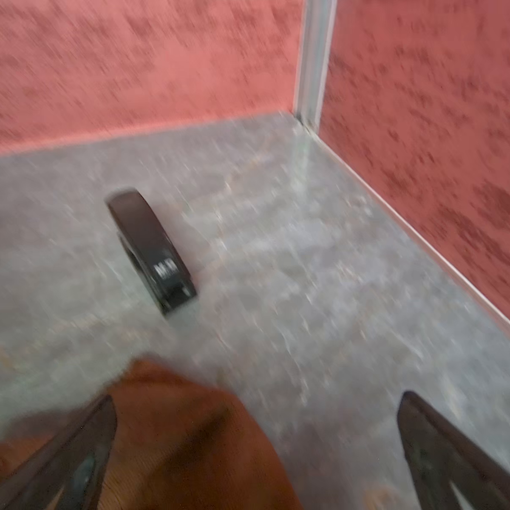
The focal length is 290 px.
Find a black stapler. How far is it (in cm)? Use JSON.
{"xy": [153, 256], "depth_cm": 21.1}
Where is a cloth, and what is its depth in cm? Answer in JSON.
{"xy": [193, 455], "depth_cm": 15.3}
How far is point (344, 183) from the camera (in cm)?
34.2
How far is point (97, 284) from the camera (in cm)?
24.0
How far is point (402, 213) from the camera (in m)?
0.362
